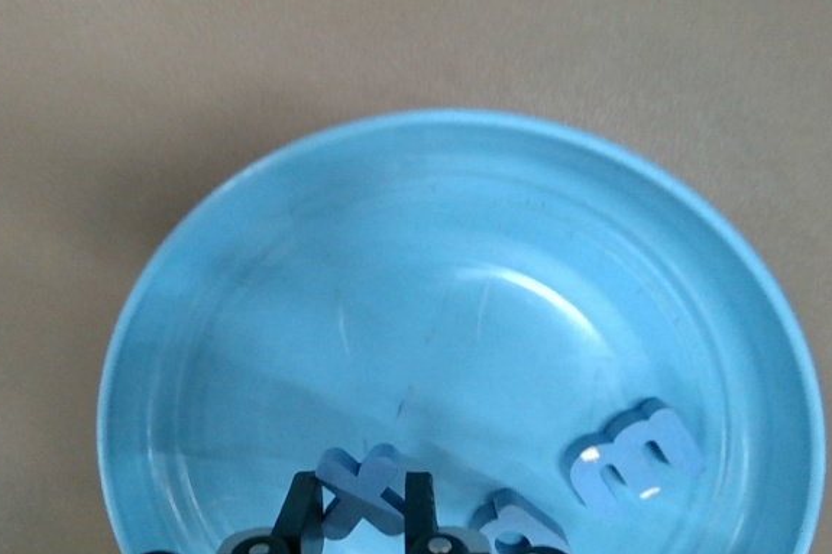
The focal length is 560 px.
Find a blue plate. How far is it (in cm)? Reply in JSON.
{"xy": [456, 287], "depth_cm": 16.2}
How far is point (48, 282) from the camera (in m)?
0.176
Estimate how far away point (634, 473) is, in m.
0.161
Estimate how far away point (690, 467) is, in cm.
16.0
